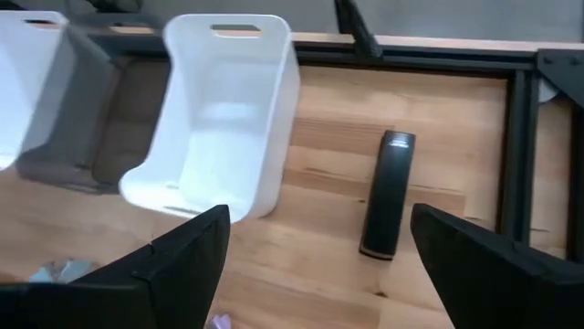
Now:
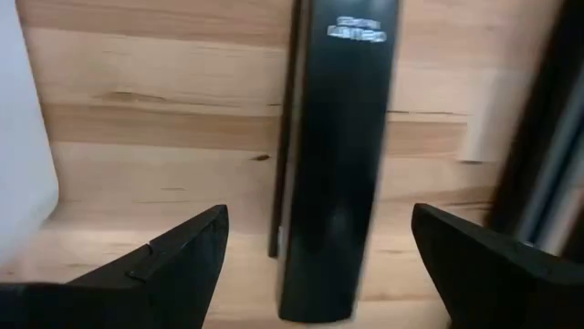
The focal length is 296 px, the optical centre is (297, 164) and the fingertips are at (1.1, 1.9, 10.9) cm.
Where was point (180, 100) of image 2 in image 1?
[332, 172]
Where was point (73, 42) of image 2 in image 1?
[301, 150]
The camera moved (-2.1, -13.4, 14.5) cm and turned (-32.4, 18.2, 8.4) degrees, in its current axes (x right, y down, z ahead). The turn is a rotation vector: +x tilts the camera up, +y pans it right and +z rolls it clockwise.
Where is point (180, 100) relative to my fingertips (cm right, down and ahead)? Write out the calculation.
In image 1: (332, 172)
Lens distortion: small
Without the rotation = (332, 172) rotated by (32.4, -18.2, -8.4) degrees = (219, -14)
Disparity in y = -14 - 100 = -114 px
Pixels from centre = -14 - 164 = -178 px
Depth = (focal length * move down - pixels from centre * move ahead) / disparity = (296 * (-13.4) - (-178) * 14.5) / (-114) = (-3966.4 - (-2581)) / (-114) = -1385.4 / (-114) = 12.2 cm
Right of the camera = (x - centre x) * depth / focal length = (180 - 297) * 12.2 / 296 = -4.8 cm
Down from the camera = (y - centre y) * depth / focal length = (100 - 164) * 12.2 / 296 = -2.6 cm
Offset = (right, down, depth) - fingertips = (-4.8, -2.6, 12.2) - (1.1, 1.9, 10.9) = (-5.9, -4.5, 1.3) cm
Between the fingers? no
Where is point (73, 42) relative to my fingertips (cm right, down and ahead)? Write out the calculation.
In image 1: (301, 150)
Lens distortion: small
Without the rotation = (301, 150) rotated by (32.4, -18.2, -8.4) degrees = (173, -44)
Disparity in x = 173 - 73 = 100 px
Pixels from centre = 173 - 297 = -124 px
Depth = (focal length * move right - pixels from centre * move ahead) / disparity = (296 * (-2.1) - (-124) * 14.5) / 100 = (-621.6 - (-1798)) / 100 = 1176.4 / 100 = 11.8 cm
Right of the camera ~ -9.1 cm
Down from the camera ~ -5.0 cm
Offset = (right, down, depth) - fingertips = (-9.1, -5.0, 11.8) - (1.1, 1.9, 10.9) = (-10.2, -6.9, 0.9) cm
Between the fingers? no
